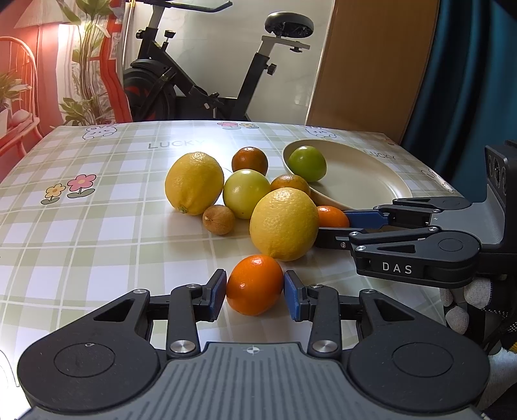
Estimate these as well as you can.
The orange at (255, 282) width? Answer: Approximately 3.2 centimeters.
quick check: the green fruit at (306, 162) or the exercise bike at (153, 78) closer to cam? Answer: The nearer one is the green fruit.
